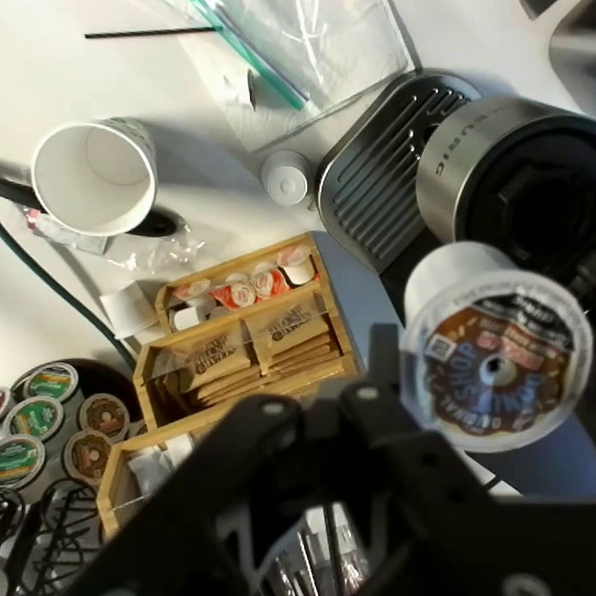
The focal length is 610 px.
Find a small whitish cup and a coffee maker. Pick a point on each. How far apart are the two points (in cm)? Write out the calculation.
Small whitish cup: at (286, 179), depth ≈ 56.9 cm
Coffee maker: at (481, 157), depth ≈ 33.9 cm
Gap across the image ≈ 14.5 cm
Depth gap = 56.9 - 33.9 = 23.0 cm
Straight-line distance = √(gap across the image² + depth gap²) = √(14.5² + 23.0²) = 27.2 cm
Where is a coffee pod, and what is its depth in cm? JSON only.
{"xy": [497, 357], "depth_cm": 15.2}
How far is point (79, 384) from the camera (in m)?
0.60
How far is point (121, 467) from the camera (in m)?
0.38
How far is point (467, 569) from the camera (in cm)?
7.2
